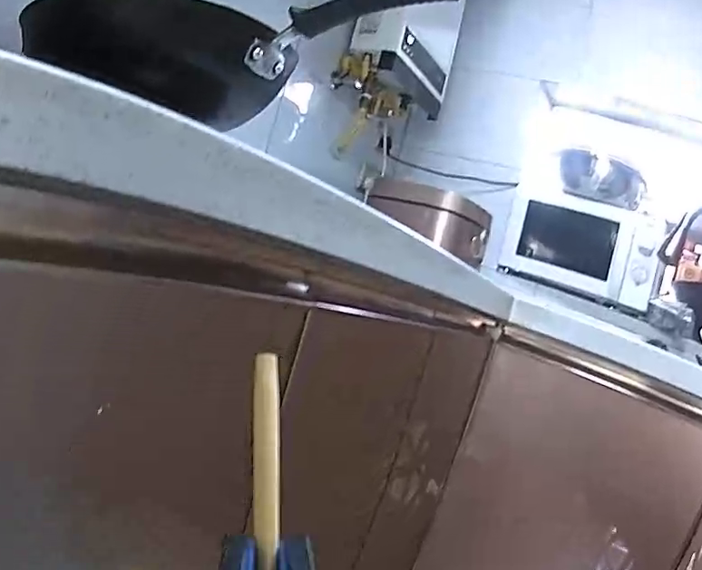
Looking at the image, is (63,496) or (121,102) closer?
(121,102)

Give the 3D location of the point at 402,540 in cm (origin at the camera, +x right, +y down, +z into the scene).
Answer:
(9.0, 39.8, 81.5)

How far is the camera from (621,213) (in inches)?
52.32

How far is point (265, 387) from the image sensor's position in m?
0.122

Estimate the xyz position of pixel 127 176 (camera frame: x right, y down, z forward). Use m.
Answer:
(-0.097, -0.052, 0.232)

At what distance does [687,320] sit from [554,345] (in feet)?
1.798

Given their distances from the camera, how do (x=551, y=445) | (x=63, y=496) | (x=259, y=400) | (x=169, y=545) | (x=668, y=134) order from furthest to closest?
(x=668, y=134) > (x=551, y=445) > (x=169, y=545) > (x=63, y=496) > (x=259, y=400)

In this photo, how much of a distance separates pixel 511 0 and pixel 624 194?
71.6 cm

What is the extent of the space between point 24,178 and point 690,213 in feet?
3.985

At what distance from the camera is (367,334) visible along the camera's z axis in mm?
502

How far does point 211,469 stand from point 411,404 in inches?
13.84

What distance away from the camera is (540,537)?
84.1cm

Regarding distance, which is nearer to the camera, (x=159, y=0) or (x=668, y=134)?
(x=159, y=0)

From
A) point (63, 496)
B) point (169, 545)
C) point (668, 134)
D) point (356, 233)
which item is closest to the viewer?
point (63, 496)

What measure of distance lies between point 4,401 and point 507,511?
0.861 metres

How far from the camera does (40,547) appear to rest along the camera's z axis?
0.764ft

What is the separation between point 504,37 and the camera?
1.567m

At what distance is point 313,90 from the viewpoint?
1.263m

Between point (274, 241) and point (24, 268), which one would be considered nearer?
point (24, 268)

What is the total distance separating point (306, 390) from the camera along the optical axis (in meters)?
0.431

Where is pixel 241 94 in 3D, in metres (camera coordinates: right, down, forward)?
(-0.106, -0.203, 0.555)

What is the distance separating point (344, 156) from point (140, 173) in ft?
4.036

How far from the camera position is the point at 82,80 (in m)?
0.201
